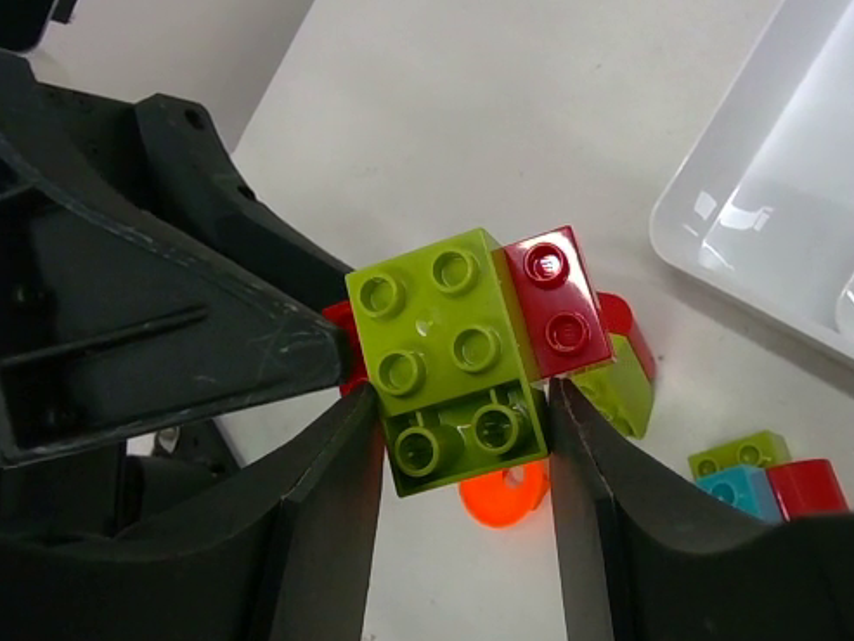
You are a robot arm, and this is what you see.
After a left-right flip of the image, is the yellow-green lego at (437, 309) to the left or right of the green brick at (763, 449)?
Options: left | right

right

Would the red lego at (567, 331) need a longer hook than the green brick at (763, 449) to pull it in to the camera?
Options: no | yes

no

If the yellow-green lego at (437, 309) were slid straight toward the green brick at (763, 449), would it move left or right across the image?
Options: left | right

right

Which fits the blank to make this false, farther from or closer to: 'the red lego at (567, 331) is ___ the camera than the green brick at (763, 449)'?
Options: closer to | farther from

farther from

